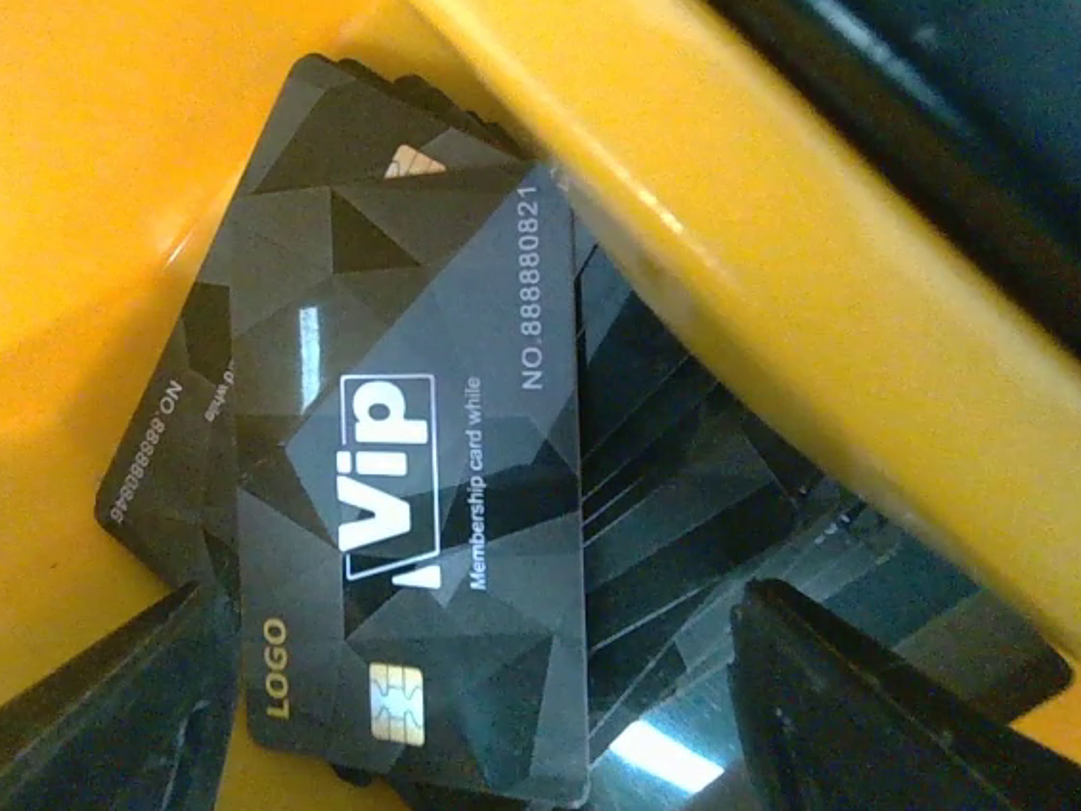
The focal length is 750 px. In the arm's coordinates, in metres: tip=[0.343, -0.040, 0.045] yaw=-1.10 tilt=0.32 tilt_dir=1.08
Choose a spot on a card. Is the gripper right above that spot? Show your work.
Card: at (414, 647)
Spot straight below the gripper: (494, 590)
Offset right in the picture ≈ -0.012 m
Offset up in the picture ≈ -0.010 m
Picture right, in the arm's axes = (cos(yaw), sin(yaw)) = (cos(-1.10), sin(-1.10)) = (0.454, -0.891)
Picture up, in the arm's axes = (-sin(yaw), cos(yaw)) = (0.891, 0.454)
Move = offset right · picture right + offset up · picture up = -0.012 · (0.454, -0.891) + (-0.010) · (0.891, 0.454) = (-0.014, 0.006) m
Goal = tip + move = (0.343, -0.040) + (-0.014, 0.006) = (0.329, -0.034) m
Length of the move = √((-0.014)² + 0.006²) = 0.015 m
Lined up (within 0.02 m)? 0.015 < 0.02, so yes
